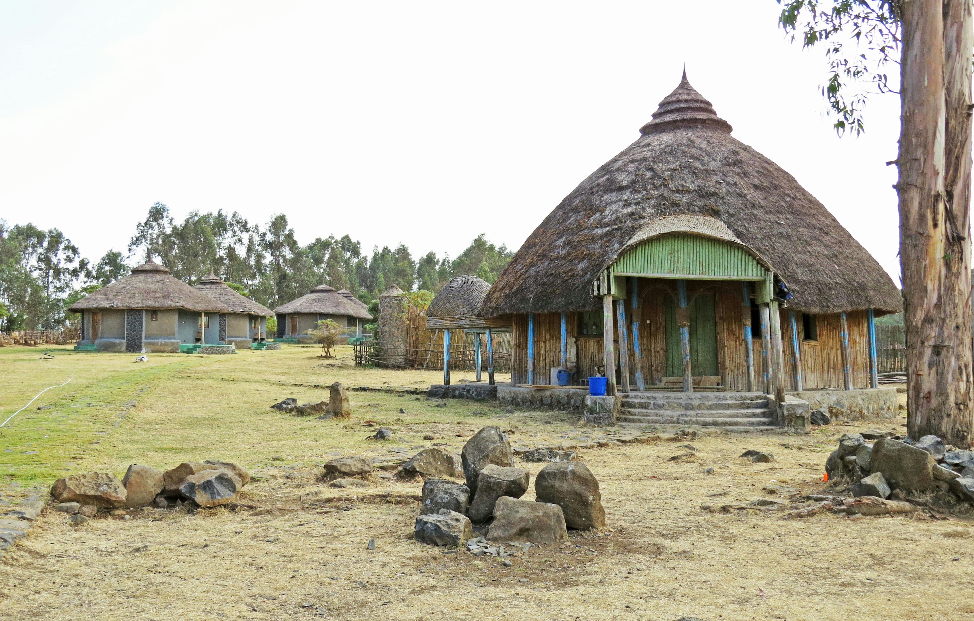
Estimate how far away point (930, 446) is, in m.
6.72
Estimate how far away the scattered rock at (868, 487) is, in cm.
613.7
